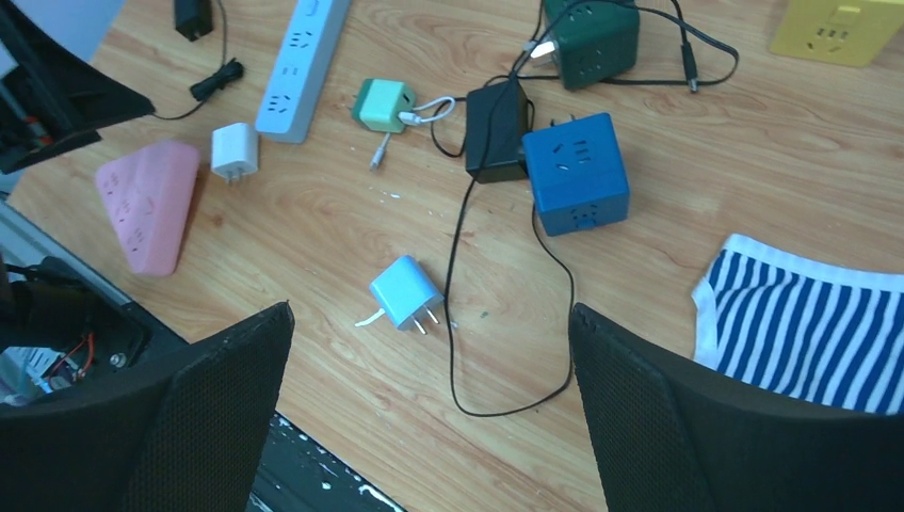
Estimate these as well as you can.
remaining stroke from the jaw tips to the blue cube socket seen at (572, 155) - 6.3 inches
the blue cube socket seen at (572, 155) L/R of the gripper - Right
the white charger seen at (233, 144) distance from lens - 17.5 inches
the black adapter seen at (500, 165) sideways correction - 1.8 inches to the right
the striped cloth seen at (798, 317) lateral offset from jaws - 8.8 inches to the right
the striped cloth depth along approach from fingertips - 2.8 inches
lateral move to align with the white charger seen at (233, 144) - 8.0 inches to the left
